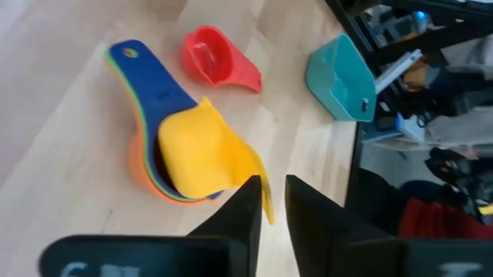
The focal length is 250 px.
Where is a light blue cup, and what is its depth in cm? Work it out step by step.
Position in the image: (347, 98)
Edge pixels: (319, 48), (367, 121)
Size in the image = √((367 − 319)² + (121 − 48)²) = 87 px
Real size ≈ 16.4 cm
Distance = focal length × real size ÷ size in the image = 250 × 16.4 ÷ 87 = 47.1 cm
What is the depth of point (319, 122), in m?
0.45
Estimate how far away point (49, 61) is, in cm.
19.6
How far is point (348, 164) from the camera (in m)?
0.52
